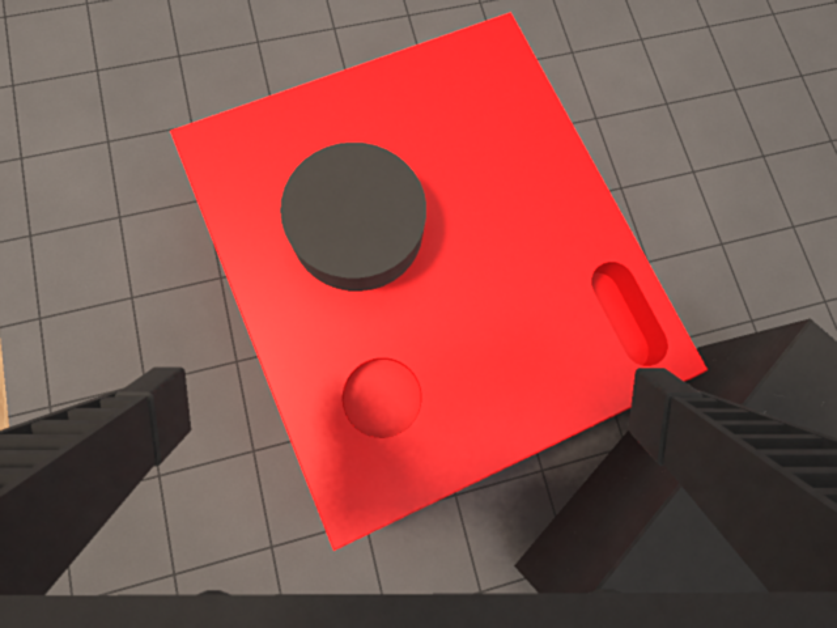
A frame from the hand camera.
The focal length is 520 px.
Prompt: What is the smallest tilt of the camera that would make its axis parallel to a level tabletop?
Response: Roughly 77°.

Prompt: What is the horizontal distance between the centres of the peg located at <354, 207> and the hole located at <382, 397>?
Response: Roughly 7 cm.

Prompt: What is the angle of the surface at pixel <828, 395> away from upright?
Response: Roughly 90°.

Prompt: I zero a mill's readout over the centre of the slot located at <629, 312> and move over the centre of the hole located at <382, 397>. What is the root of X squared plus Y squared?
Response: Roughly 10 cm.

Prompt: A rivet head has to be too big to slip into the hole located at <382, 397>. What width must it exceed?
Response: Roughly 3 cm.

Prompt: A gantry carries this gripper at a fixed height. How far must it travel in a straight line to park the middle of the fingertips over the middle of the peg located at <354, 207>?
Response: Roughly 7 cm.

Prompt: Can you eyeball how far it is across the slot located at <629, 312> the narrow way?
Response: Roughly 2 cm.

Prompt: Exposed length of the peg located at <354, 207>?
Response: Roughly 2 cm.

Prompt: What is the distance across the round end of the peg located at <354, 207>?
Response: Roughly 5 cm.

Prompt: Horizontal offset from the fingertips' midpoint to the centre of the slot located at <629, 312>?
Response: Roughly 9 cm.

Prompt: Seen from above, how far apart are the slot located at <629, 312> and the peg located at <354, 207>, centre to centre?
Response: Roughly 11 cm.

